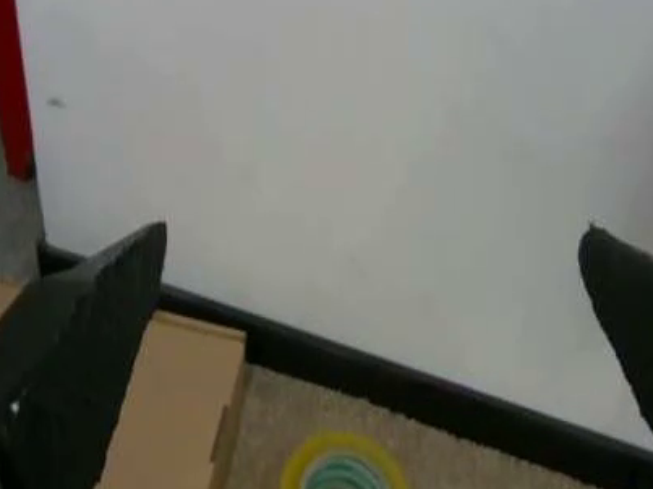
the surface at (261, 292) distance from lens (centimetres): 57.3
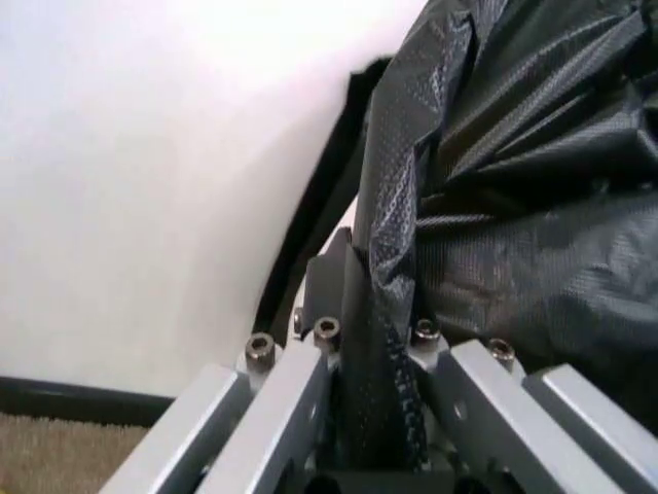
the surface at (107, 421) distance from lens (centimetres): 44.8
